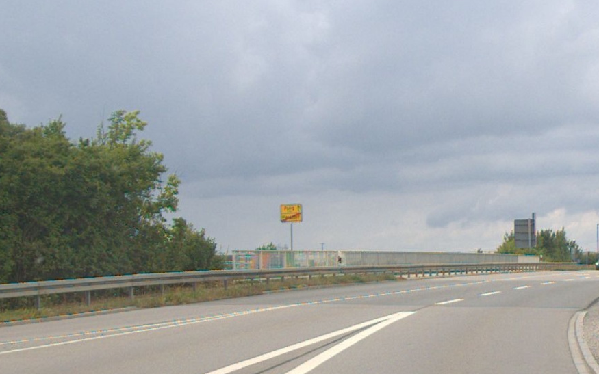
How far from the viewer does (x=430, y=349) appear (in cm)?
1808

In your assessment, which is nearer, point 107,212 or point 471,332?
point 471,332

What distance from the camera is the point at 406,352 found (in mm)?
17498

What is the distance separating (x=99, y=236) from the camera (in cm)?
3657

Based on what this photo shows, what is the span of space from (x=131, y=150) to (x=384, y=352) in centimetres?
2161

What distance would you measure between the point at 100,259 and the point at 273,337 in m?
17.2

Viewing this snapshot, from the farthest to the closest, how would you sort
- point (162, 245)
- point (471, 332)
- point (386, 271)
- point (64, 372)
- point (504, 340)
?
1. point (386, 271)
2. point (162, 245)
3. point (471, 332)
4. point (504, 340)
5. point (64, 372)

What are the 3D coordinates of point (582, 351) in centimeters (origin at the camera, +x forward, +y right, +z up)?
(1749, 458, -254)

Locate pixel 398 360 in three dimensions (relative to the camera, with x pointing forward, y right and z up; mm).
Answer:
(16460, 1486, -2484)

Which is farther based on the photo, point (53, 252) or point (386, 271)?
point (386, 271)

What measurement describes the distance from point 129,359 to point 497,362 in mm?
5599

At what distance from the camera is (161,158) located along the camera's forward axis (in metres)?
40.3

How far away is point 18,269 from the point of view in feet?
111

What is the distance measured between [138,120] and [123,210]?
3972mm

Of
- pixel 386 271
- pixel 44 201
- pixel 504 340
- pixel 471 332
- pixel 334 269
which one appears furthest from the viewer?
pixel 386 271

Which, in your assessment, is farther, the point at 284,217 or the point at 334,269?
the point at 334,269

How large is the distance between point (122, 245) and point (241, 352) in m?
20.5

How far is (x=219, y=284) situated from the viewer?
43.0m

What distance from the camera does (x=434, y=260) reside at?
7045cm

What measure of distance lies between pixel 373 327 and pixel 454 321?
2.39 m

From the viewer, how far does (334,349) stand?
18.3 meters

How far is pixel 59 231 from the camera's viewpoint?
35184 mm

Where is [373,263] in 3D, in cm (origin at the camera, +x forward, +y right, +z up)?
(5920, 394, -390)
